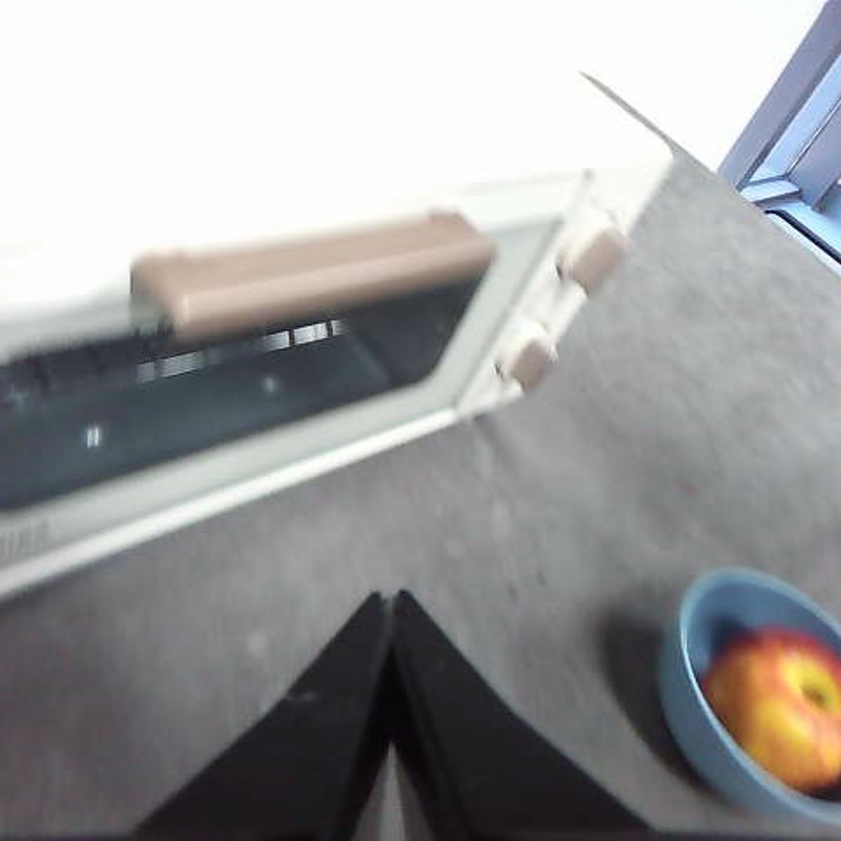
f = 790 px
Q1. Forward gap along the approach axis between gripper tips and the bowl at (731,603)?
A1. About 27.0 centimeters.

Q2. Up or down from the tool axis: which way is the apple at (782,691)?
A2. Down.

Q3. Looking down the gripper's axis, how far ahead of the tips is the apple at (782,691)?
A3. About 20.5 centimeters.

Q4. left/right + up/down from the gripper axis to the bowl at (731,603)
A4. Right: 18.4 centimeters, down: 17.5 centimeters.

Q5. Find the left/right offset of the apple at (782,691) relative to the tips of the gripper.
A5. Right: 18.4 centimeters.

